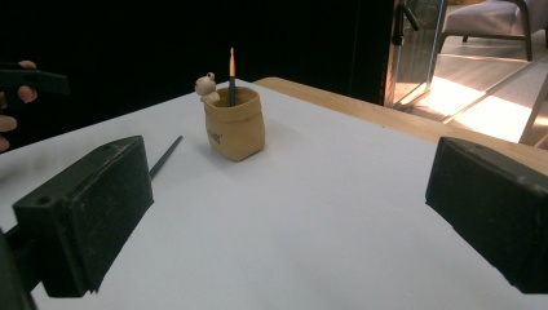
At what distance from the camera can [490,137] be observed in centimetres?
37.9

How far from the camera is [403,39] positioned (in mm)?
1481

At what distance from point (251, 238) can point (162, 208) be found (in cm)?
11.2

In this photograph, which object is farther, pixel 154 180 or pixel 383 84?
pixel 383 84

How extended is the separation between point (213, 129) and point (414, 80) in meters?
1.756

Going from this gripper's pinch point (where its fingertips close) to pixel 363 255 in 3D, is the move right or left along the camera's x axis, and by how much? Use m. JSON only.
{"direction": "right", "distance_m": 0.064}

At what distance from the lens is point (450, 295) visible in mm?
191

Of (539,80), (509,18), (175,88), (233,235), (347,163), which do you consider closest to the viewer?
(233,235)

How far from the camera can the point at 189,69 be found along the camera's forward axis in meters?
1.232

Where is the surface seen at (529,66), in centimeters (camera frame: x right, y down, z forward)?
(216.2, -74.6, 236.1)

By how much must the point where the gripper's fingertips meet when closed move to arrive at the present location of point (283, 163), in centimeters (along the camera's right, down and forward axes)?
(0.4, 0.4, 24.0)

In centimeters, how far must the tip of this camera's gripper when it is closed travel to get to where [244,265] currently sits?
15.0

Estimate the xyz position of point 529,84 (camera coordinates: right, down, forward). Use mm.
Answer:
(1876, -514, 2047)

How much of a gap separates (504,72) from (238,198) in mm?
2877

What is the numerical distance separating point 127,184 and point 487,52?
3.694 m

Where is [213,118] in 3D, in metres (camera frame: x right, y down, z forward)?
(-0.072, -0.044, 0.342)

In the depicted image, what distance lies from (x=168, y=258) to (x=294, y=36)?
1.504 m

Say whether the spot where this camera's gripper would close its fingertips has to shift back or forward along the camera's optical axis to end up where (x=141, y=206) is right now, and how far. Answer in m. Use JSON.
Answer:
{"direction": "back", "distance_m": 0.026}

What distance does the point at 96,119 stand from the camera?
3.552 feet

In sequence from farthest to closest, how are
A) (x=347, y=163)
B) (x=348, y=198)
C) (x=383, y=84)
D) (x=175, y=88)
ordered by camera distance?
(x=383, y=84) > (x=175, y=88) > (x=347, y=163) > (x=348, y=198)

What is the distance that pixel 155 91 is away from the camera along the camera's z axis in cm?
118.3

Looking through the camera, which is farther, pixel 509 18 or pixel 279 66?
pixel 509 18

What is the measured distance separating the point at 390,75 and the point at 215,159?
1411 millimetres

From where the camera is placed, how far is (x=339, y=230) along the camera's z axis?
251mm

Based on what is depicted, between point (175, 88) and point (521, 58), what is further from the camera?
point (521, 58)

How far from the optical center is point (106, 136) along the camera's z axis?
1.561ft

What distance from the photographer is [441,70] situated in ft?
8.340
